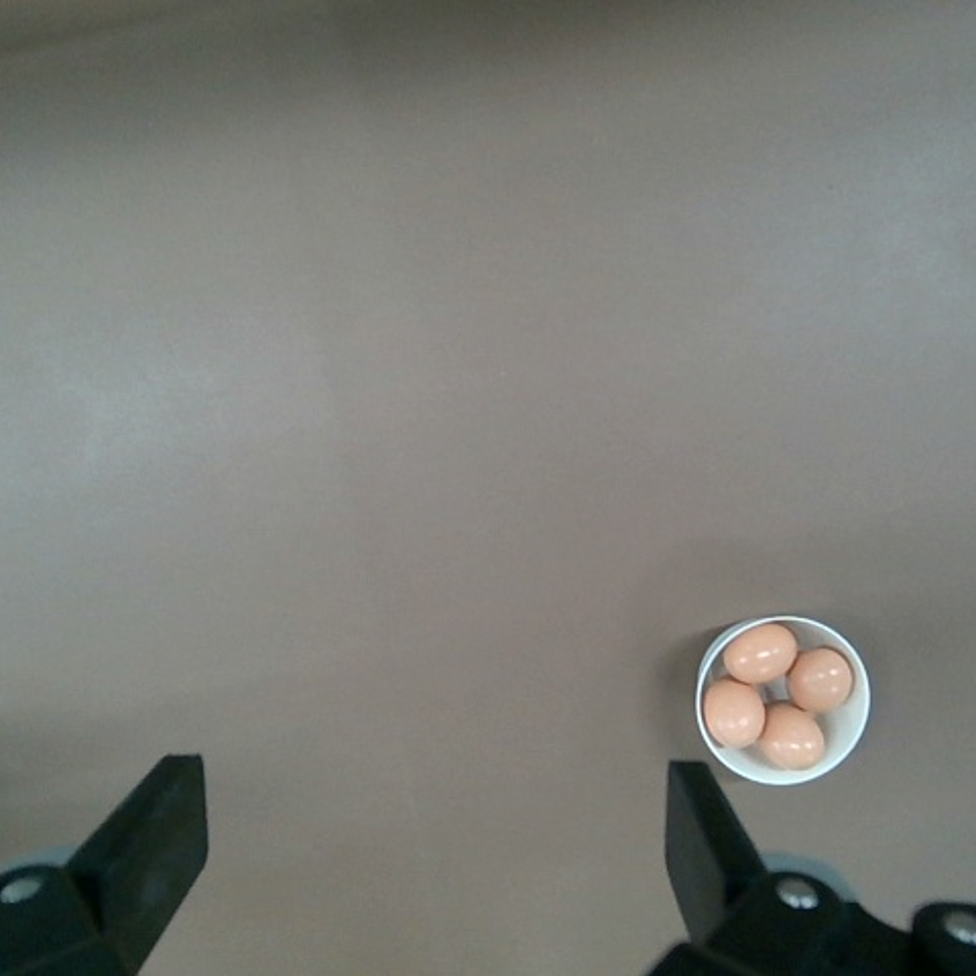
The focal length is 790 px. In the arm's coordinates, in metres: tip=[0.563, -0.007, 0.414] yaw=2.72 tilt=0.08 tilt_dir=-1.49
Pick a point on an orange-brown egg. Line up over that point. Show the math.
Orange-brown egg: at (759, 655)
Where the gripper would land: (496, 544)
Gap right in the picture ≈ 0.180 m
Gap up in the picture ≈ -0.073 m
Picture right, in the arm's axes = (cos(yaw), sin(yaw)) = (cos(2.72), sin(2.72)) = (-0.912, 0.409)
Picture up, in the arm's axes = (-sin(yaw), cos(yaw)) = (-0.409, -0.912)
Move = gap right × picture right + gap up × picture up = 0.180 × (-0.912, 0.409) + (-0.073) × (-0.409, -0.912) = (-0.134, 0.140) m
Goal = tip + move = (0.563, -0.007) + (-0.134, 0.140) = (0.429, 0.133) m
Distance to move = √((-0.134)² + 0.140²) = 0.194 m
Lined up before moving (within 0.02 m)? 0.194 ≥ 0.02, so no
